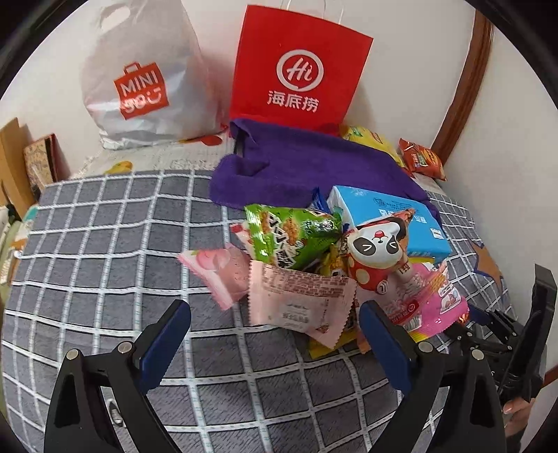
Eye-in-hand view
Quick one: depth of the spot at (379, 138)?
=> 453 millimeters
What's the range from the camera to the spot at (234, 409)?
=> 113 millimeters
The spot at (390, 166) is how far from the camera?
=> 391 millimeters
delta depth the spot at (256, 142) vs the spot at (114, 265)?
=> 192 millimeters
Quick sanity check: the spot at (323, 402) more than 60 millimeters out from the camera? (yes/no)
=> yes
How far does the camera sit from the spot at (379, 405)?
=> 125 millimeters
